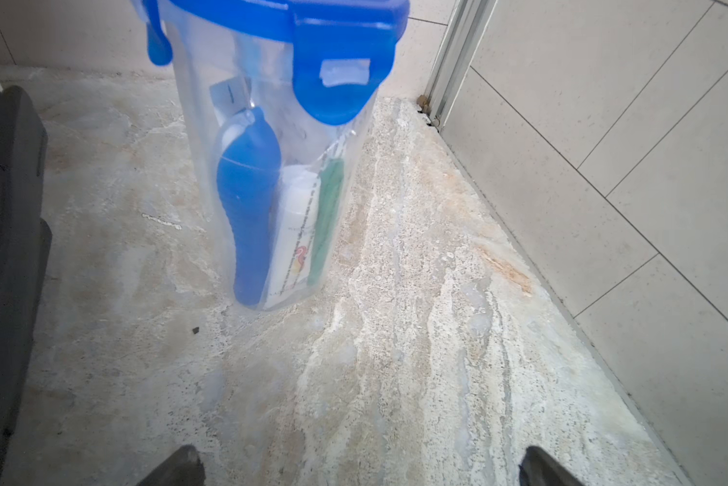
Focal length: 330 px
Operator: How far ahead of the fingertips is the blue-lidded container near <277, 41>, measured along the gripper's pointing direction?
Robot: 0.043m ahead.
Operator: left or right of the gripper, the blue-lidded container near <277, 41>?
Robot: It's left for the blue-lidded container near <277, 41>.
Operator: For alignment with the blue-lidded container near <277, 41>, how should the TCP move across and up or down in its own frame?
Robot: You'd move 0.019m to the left and 0.101m up.
